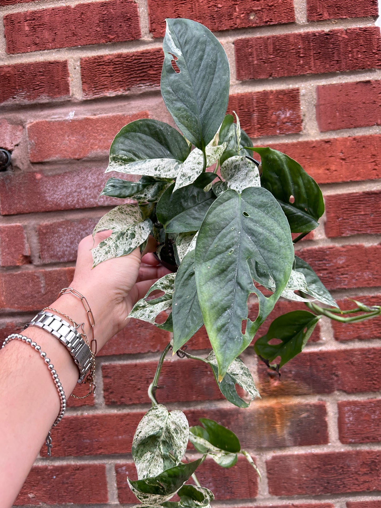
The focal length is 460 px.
Operator: Is the white variegated leaf seen at x=159, y=441 or is the spot at x=322, y=154 the farther one from the camera?
Robot: the spot at x=322, y=154
Operator: So how far away from us is the speckled leaf seen at x=163, y=483 in this picture? Roughly is fine. Say it as you would aloud.
Robot: forty-one centimetres
Operator: The spot at x=290, y=339 is how far from the camera? Roughly is fine. Say it as you would aloud.
Robot: fifty-two centimetres
Operator: Estimate the distance from the camera to the red brick seen at x=207, y=479. Roughly is fine. Say it as you would aloud.
Robot: sixty-three centimetres
